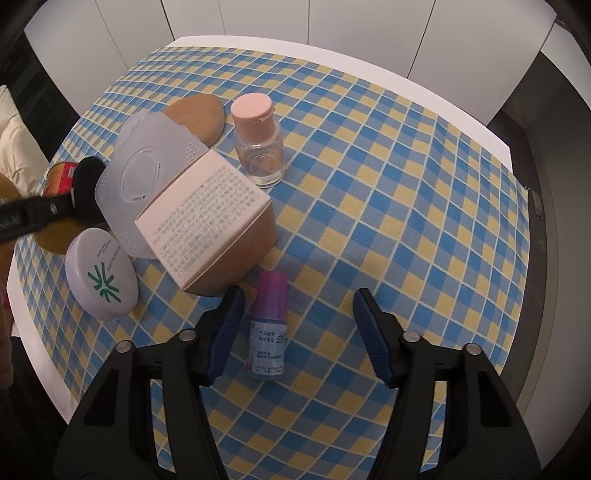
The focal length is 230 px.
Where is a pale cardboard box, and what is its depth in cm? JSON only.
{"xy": [207, 218], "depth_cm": 8.4}
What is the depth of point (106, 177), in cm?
11.5
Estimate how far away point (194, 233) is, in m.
0.08
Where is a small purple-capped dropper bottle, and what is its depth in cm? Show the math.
Location: (269, 329)
Endpoints: (250, 322), (287, 324)
Size in pixels = sqrt((287 - 250)^2 + (324 - 322)^2) = 37 px
Actual size: about 1.8 cm
Depth = focal length * actual size / size in pixels = 230 * 1.8 / 37 = 11.2 cm
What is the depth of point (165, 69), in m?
0.21
